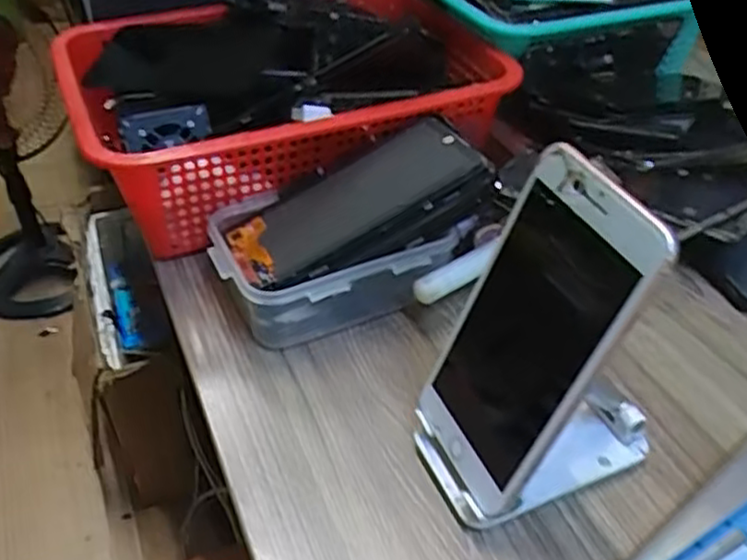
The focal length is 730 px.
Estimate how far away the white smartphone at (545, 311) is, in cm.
31.1
